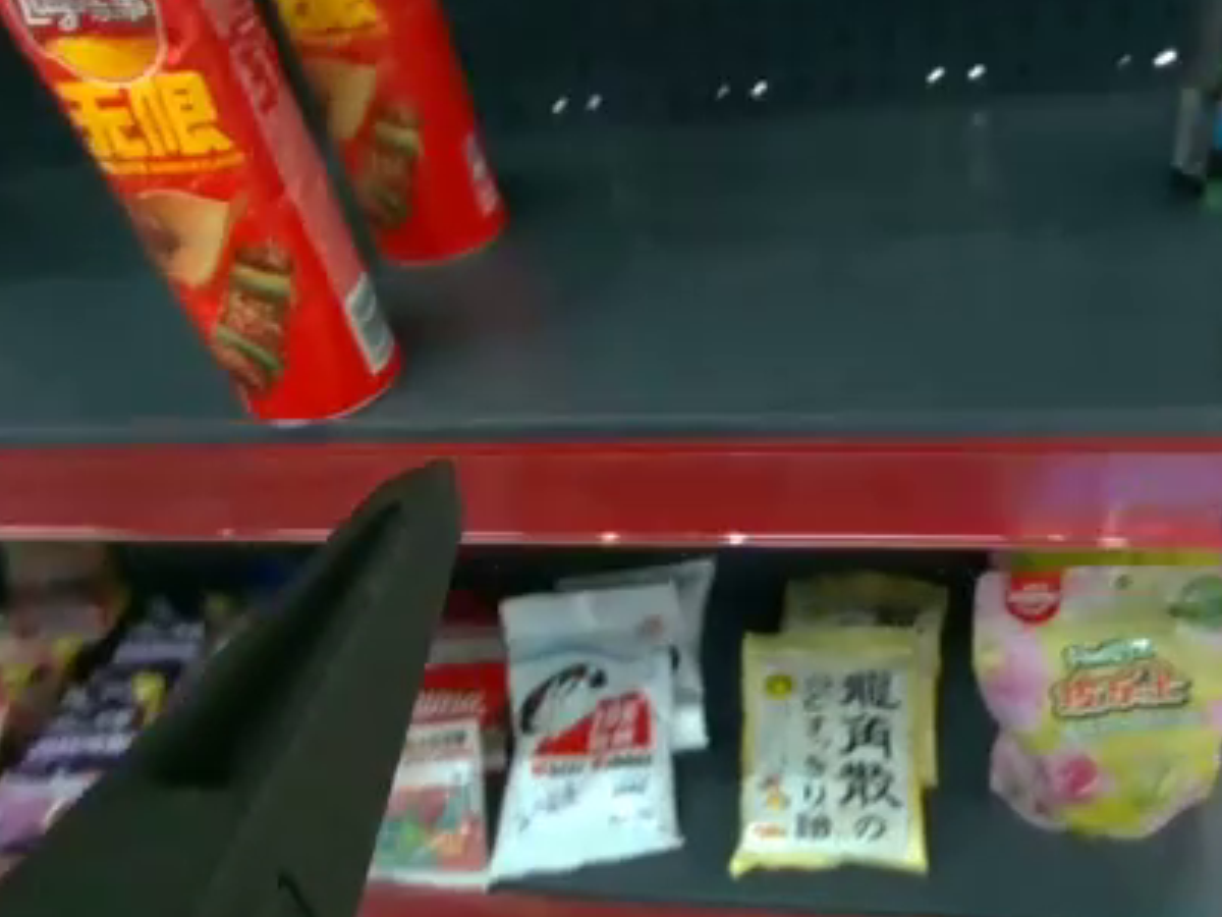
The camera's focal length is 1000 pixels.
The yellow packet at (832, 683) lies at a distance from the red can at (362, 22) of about 51.0 centimeters.
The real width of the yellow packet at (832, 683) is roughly 11.9 centimeters.
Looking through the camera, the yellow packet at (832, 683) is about 74.1 centimeters away.
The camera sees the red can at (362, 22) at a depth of 41.3 centimeters.
